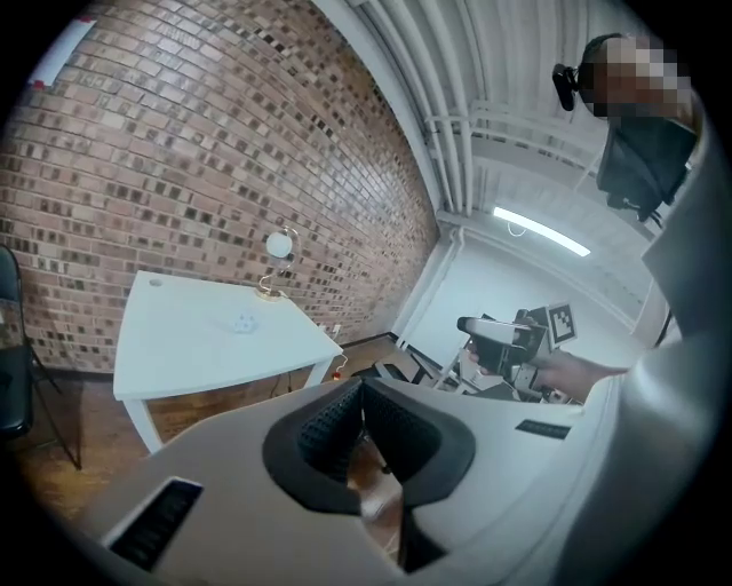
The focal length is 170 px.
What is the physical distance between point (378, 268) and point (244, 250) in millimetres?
1433

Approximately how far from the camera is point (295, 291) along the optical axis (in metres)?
1.229

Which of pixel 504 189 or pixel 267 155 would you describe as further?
pixel 504 189

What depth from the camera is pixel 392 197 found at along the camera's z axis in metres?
1.568

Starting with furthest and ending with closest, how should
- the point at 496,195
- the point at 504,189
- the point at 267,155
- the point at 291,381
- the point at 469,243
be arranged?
the point at 469,243 > the point at 496,195 > the point at 504,189 > the point at 291,381 > the point at 267,155

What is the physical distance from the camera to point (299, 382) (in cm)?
134.9

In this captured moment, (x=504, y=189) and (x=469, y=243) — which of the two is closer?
(x=504, y=189)

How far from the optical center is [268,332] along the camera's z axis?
2.106 feet

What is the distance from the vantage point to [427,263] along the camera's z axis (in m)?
3.442

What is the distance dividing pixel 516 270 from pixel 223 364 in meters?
3.936

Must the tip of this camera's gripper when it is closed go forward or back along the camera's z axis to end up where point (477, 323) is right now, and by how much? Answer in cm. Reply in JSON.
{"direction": "forward", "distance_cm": 13.0}

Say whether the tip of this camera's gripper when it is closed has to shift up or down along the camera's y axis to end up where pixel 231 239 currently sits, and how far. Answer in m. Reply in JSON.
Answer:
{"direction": "up", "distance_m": 0.306}

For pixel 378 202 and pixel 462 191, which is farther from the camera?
pixel 462 191

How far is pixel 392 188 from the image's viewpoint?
1501mm

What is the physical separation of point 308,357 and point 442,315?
3.019 m

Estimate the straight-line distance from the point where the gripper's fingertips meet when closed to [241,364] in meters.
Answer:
0.509

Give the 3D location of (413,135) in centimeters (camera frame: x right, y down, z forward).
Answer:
(50.5, -149.7, 130.5)

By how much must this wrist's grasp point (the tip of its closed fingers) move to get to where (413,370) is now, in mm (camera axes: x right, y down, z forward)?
(861, 1294, 2549)

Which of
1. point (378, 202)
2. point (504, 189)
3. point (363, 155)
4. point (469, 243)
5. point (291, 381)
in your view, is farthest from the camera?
point (469, 243)

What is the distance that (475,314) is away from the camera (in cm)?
284.0

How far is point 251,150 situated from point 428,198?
2.240 m

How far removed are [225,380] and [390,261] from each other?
2.033 meters

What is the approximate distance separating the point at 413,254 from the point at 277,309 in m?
2.312

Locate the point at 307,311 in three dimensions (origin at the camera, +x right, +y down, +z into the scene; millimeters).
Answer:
(-461, 189, 1421)

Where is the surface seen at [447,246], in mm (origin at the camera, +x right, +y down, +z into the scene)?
(1789, -893, 3298)

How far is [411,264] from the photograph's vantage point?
2783mm

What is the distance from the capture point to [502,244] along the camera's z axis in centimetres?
228.4
